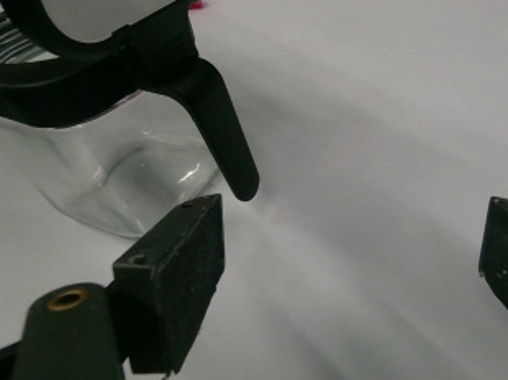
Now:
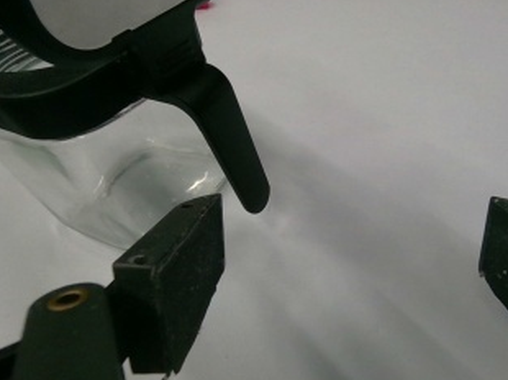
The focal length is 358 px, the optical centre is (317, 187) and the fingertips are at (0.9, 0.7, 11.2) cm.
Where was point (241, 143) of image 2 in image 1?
[233, 136]
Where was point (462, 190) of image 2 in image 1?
[456, 185]
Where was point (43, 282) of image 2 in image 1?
[40, 270]
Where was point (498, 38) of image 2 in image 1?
[488, 36]
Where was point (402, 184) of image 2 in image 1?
[392, 177]
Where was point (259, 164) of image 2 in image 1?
[250, 156]
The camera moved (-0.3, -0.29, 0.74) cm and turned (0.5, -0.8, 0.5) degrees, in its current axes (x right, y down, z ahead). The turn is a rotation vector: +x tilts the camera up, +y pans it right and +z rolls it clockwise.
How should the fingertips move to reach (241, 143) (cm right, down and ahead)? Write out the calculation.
In image 1: (233, 136)
Lens distortion: small
Without the rotation = (233, 136) rotated by (-0.5, 0.8, -0.5) degrees = (238, 140)
Disparity in x = 238 - 241 = -3 px, too small to triangulate
Depth by eye: about 12.3 cm
Right of the camera = (x - centre x) * depth / focal length = (241 - 317) * 12.3 / 358 = -2.6 cm
Down from the camera = (y - centre y) * depth / focal length = (143 - 187) * 12.3 / 358 = -1.5 cm
From the fingertips = (right, down, depth) - fingertips = (-2.6, -1.5, 12.3) - (0.9, 0.7, 11.2) = (-3.5, -2.2, 1.1) cm
Between the fingers? no
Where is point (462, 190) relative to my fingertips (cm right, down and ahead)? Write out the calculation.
In image 1: (456, 185)
Lens distortion: too large to triangulate
Depth by eye: about 16.8 cm
Right of the camera = (x - centre x) * depth / focal length = (462 - 317) * 16.8 / 358 = 6.8 cm
Down from the camera = (y - centre y) * depth / focal length = (190 - 187) * 16.8 / 358 = 0.1 cm
From the fingertips = (right, down, depth) - fingertips = (6.8, 0.1, 16.8) - (0.9, 0.7, 11.2) = (5.9, -0.6, 5.6) cm
Between the fingers? no
